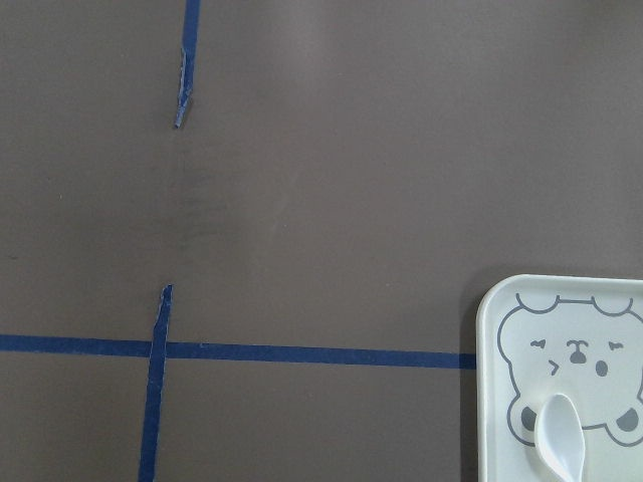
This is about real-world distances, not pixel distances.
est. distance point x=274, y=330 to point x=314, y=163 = 0.12 m.
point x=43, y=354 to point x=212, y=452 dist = 0.12 m.
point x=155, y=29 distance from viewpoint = 0.32 m.
